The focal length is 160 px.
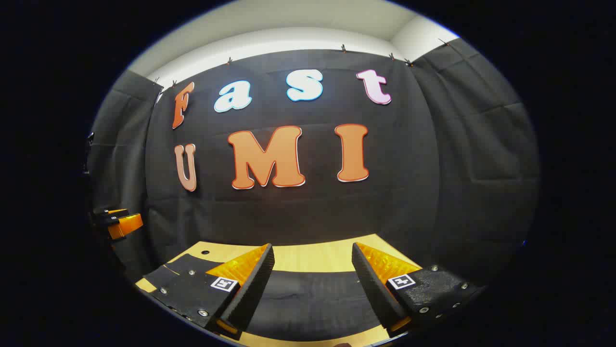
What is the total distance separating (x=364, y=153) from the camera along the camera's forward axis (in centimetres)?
76.2

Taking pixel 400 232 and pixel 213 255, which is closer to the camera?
pixel 213 255

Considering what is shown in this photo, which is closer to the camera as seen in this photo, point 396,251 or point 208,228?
point 396,251

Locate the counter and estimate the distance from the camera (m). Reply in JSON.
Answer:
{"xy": [308, 258], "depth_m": 0.630}

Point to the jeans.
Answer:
(312,299)

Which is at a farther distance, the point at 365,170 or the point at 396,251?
the point at 365,170

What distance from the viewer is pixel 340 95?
2.335 ft

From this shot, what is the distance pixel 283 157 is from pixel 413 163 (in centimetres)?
74.3

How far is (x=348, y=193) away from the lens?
2.561 ft

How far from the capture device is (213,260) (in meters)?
0.54

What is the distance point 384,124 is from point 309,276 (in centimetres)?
92.3

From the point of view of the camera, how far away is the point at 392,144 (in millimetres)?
775

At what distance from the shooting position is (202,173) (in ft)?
2.27

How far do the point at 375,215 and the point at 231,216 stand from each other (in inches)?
32.05

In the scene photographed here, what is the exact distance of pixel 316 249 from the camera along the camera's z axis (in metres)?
0.73

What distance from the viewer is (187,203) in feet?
2.25

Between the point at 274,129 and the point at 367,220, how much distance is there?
2.481ft

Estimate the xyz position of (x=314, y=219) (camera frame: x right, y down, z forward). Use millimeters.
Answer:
(30, 249, 778)

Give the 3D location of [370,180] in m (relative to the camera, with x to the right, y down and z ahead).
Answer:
(0.333, 0.022, 0.787)
